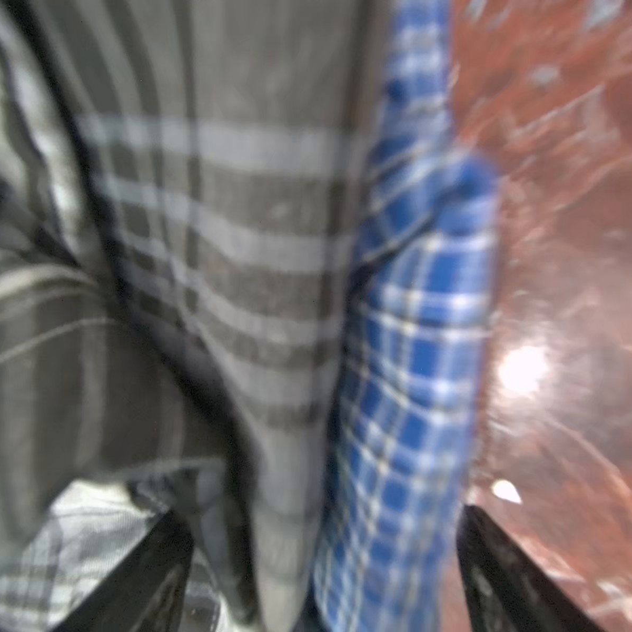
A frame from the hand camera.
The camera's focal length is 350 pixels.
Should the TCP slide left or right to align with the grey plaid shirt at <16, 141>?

That's left.

